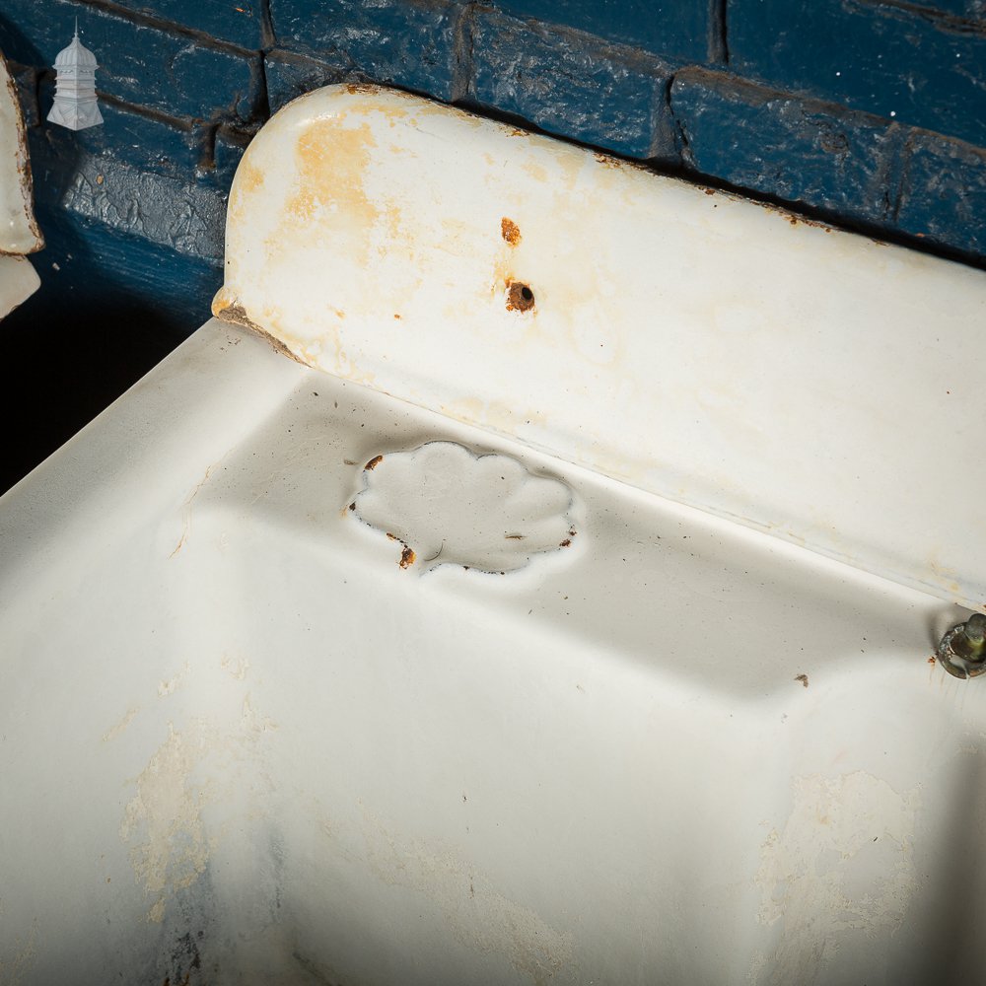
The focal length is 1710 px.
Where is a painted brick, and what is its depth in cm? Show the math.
Pixel: (788, 146)
Edge pixels: (671, 105), (896, 183)
Span in pixels = √((896 - 671)² + (183 - 105)²) = 238 px
True span ≈ 20.0 cm
Depth = focal length · true span / span in pixels = 1710 · 20.0 / 238 = 143.7 cm
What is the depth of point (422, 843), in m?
1.545
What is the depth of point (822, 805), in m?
1.396
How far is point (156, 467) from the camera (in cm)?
149.8
